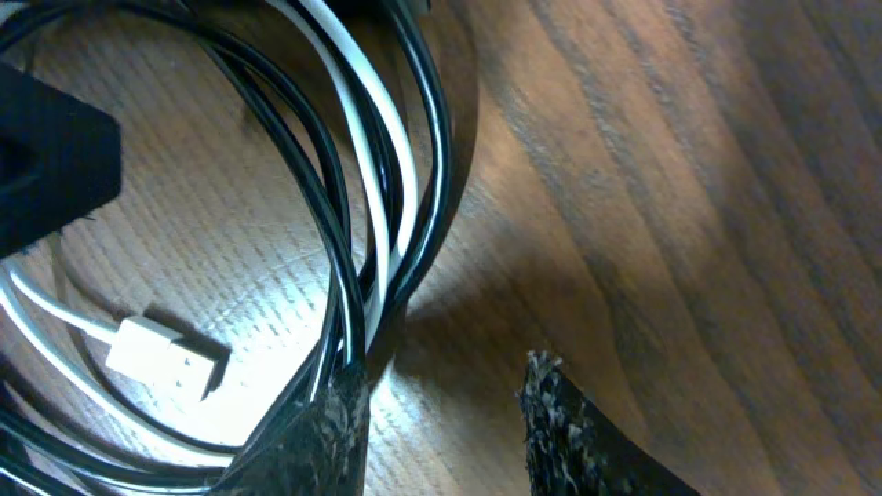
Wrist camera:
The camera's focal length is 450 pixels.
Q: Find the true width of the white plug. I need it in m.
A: 0.016
